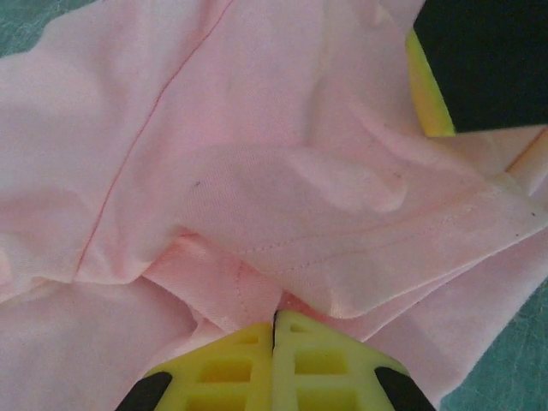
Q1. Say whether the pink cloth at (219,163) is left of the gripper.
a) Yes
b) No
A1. a) Yes

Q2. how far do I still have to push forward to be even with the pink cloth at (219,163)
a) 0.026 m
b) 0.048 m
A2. b) 0.048 m

